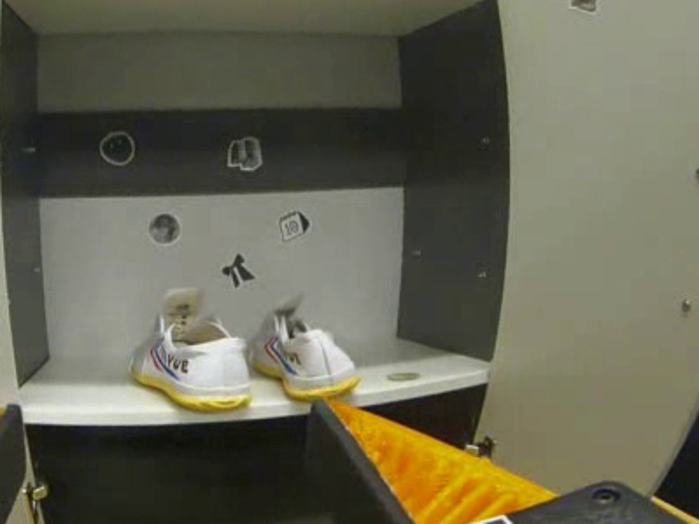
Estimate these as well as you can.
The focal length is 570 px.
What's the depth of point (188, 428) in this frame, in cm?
69.0 centimetres
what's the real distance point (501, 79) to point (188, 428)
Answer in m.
0.595 metres
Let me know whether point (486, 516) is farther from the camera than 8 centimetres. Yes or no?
yes
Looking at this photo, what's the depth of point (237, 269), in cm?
69.9 centimetres
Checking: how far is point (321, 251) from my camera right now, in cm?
74.0 centimetres
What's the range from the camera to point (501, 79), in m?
0.500 metres
